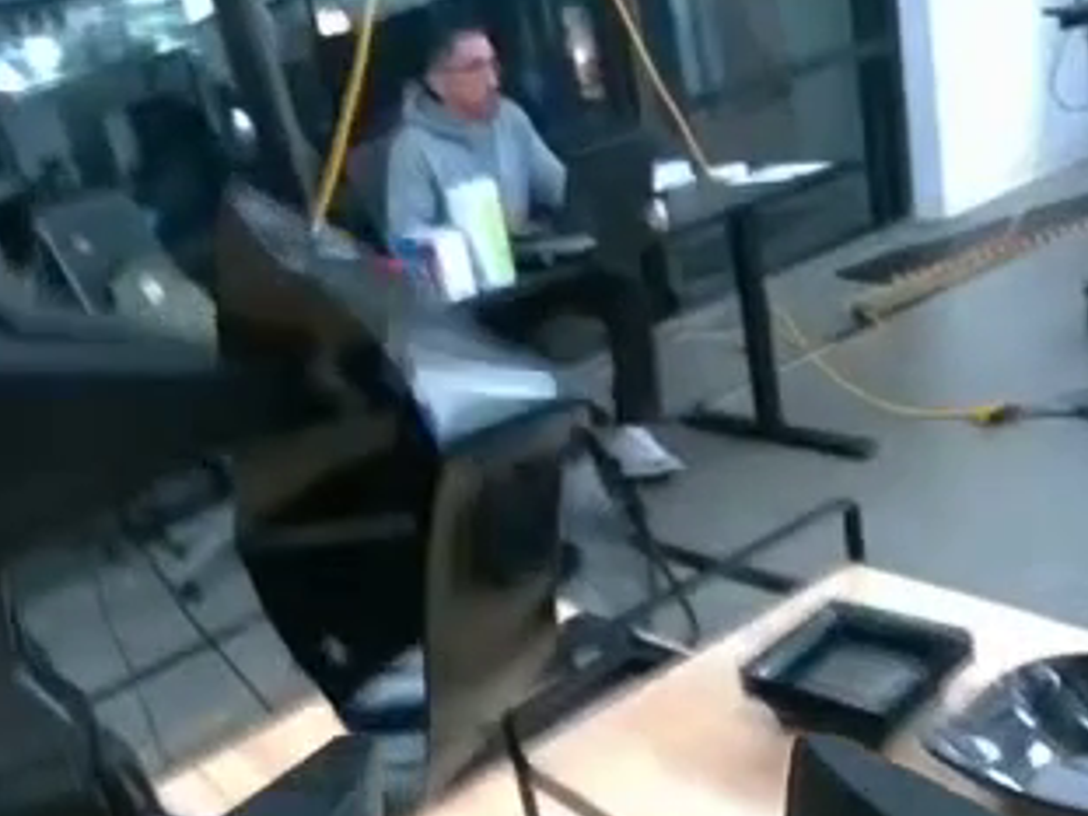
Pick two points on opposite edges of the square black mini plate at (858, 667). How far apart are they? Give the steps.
Real size ≈ 6.9 cm
Edge pixels: (757, 651), (935, 692)
Size in the image = √((935 - 757)² + (692 - 651)²) = 183 px
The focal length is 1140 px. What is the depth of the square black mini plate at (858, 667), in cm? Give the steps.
Distance = focal length · real size / size in the image = 1140 · 6.9 / 183 = 43.0 cm
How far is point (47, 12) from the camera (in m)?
3.510
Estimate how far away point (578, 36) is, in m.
3.777
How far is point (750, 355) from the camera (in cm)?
339.4
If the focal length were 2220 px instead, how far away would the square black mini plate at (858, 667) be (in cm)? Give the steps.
Distance = focal length · real size / size in the image = 2220 · 6.9 / 183 = 83.7 cm
